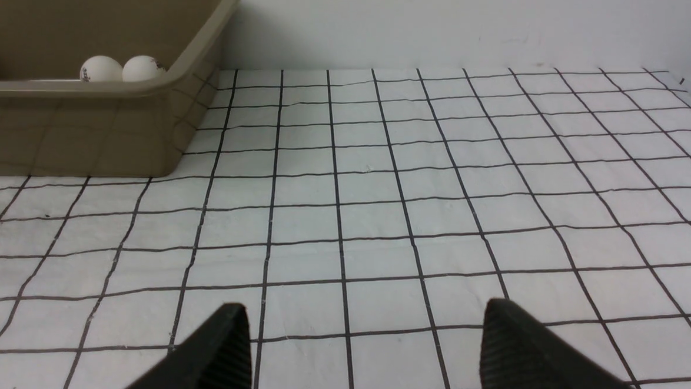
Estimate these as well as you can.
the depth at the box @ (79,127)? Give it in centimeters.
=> 38.1 centimeters
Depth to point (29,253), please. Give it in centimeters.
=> 35.2 centimeters
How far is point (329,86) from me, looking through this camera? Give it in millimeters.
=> 552 millimeters
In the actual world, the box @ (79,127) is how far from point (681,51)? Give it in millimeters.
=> 586 millimeters
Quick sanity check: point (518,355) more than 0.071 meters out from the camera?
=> yes
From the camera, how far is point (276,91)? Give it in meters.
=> 0.545 meters
